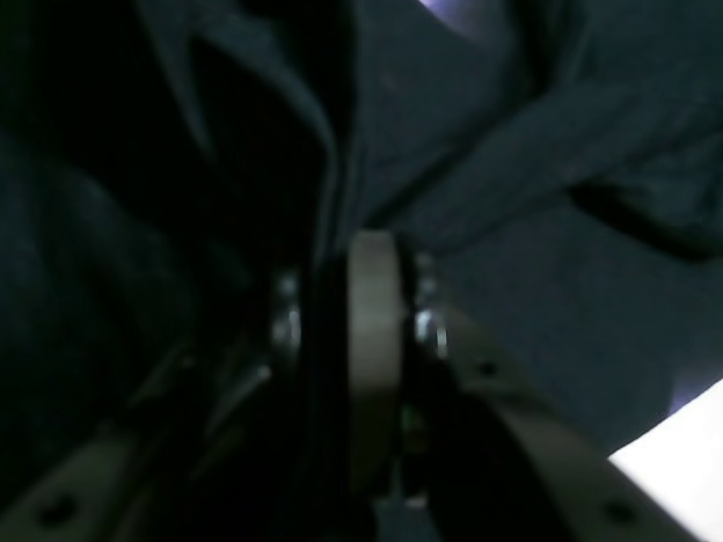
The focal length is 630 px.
1. the spot at pixel 151,331 or the spot at pixel 582,461 nearer to camera
It looks like the spot at pixel 582,461 is nearer.
2. Which is at a greater distance from the camera, the spot at pixel 626,348 or the spot at pixel 95,204?
The spot at pixel 626,348 is deeper.
3. Does the spot at pixel 33,447 or the spot at pixel 706,30 sit farther from the camera?
The spot at pixel 706,30 is the more distant one.
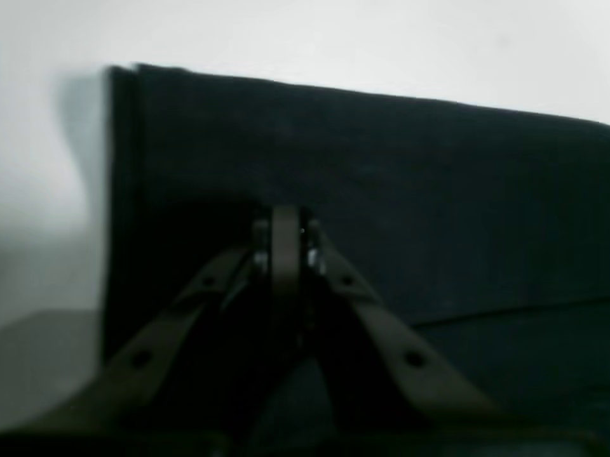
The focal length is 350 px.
4. the spot at pixel 84,105 or the black cloth @ 440,190 nearer to camera
It looks like the spot at pixel 84,105 is nearer.
5. Which is at a greater distance from the camera, the spot at pixel 216,91 or the spot at pixel 178,320?
The spot at pixel 216,91 is deeper.
6. Does the spot at pixel 523,396 or the spot at pixel 6,166 sit farther from the camera?
The spot at pixel 523,396 is the more distant one.
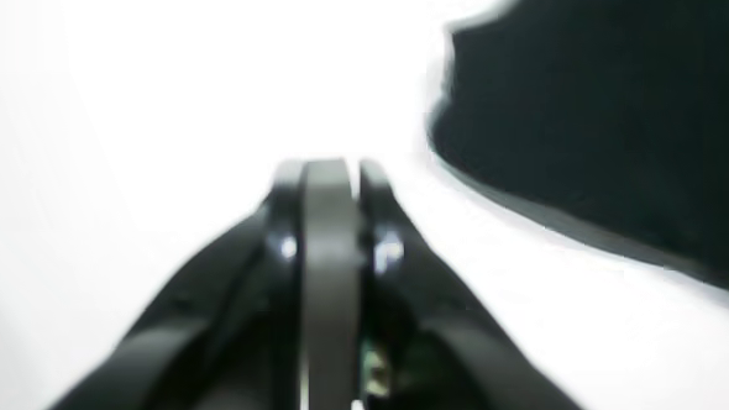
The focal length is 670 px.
7. the spot at pixel 408,62 or the spot at pixel 24,201 nearer to camera
It looks like the spot at pixel 408,62 is nearer.
8. Which is at a greater distance from the camera, the spot at pixel 108,185 or the spot at pixel 162,373?
The spot at pixel 108,185 is deeper.
9. Does the spot at pixel 311,27 or the spot at pixel 561,262 sit farther from the camera?
The spot at pixel 311,27 is the more distant one.
